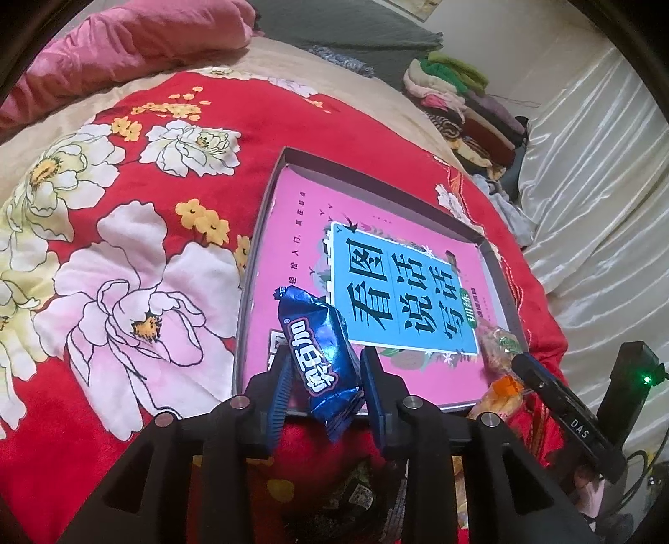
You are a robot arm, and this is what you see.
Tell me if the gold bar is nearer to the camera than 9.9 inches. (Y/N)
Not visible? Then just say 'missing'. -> missing
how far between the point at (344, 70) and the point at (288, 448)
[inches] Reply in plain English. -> The 3D distance between the point at (344, 70) and the point at (288, 448) comes to 58.0 inches.
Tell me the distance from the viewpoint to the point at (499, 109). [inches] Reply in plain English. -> As far as I can tell, the point at (499, 109) is 46.2 inches from the camera.
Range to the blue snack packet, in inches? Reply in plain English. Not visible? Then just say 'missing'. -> From the lens, the blue snack packet is about 4.4 inches away.
